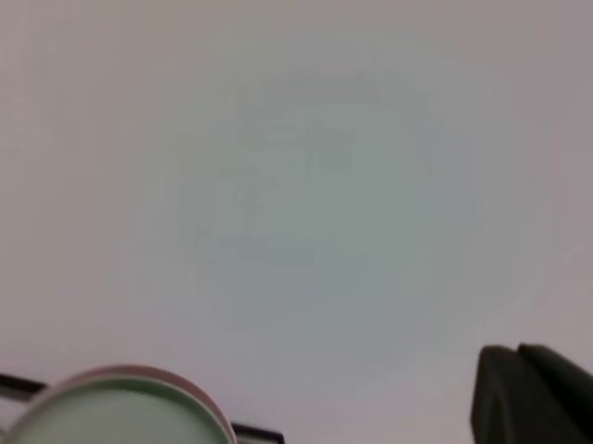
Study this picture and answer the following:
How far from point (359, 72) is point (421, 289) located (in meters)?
0.160

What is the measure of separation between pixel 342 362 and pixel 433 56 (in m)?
0.225

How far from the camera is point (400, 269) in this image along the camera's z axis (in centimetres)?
40.8

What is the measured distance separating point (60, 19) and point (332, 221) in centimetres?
21.7

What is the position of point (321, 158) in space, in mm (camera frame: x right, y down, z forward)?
(24, -55, 388)

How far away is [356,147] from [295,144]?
0.139 feet

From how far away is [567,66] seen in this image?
38.1 centimetres

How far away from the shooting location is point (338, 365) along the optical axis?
1.384ft

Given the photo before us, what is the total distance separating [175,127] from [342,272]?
153 mm

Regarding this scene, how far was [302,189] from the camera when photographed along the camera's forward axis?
15.38 inches

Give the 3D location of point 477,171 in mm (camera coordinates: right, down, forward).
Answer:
(135, -47, 399)

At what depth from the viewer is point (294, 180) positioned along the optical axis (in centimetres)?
38.9

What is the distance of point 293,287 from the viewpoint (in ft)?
1.318

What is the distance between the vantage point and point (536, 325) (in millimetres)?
435

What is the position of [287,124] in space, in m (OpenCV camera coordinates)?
(0.001, -0.078, 0.383)

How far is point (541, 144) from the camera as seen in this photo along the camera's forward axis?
39.8 centimetres

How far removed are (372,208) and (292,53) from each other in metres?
0.118

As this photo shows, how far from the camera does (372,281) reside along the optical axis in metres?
0.407
